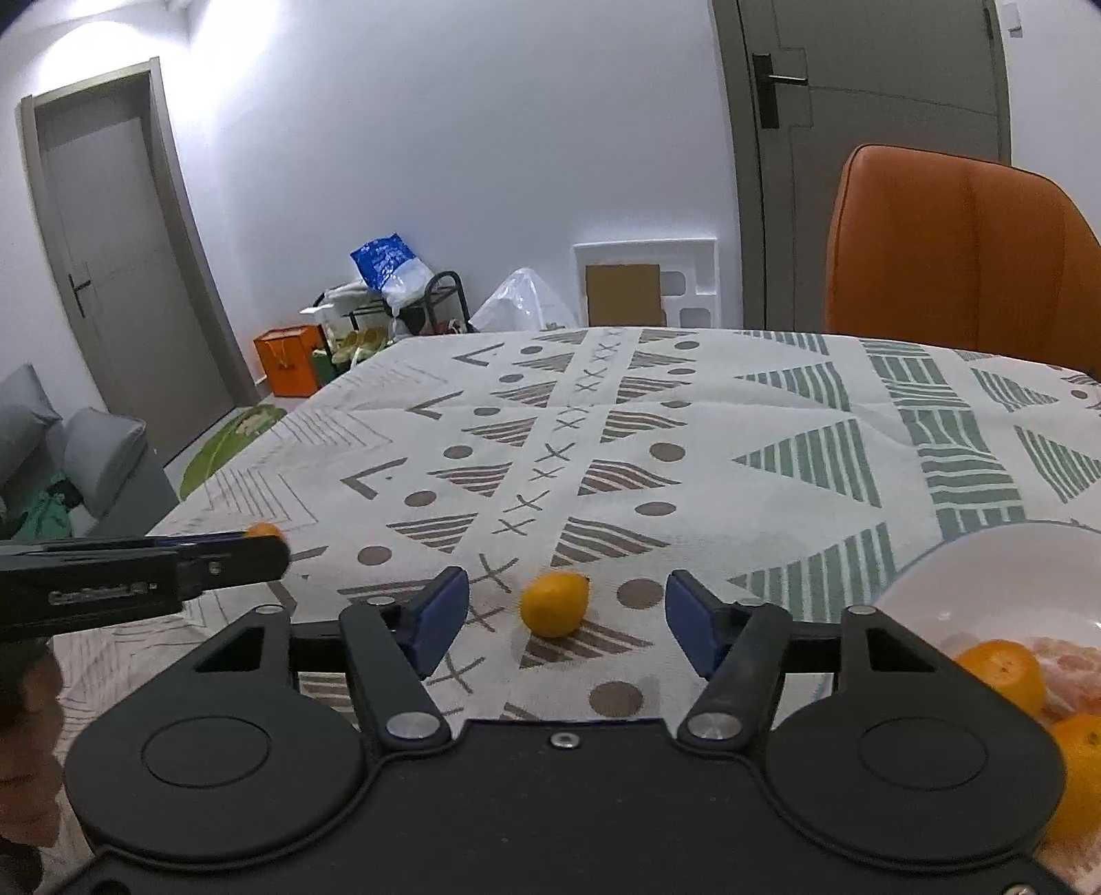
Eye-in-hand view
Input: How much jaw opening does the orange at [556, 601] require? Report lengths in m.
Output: 0.025
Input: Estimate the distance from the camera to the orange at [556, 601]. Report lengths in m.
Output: 0.185
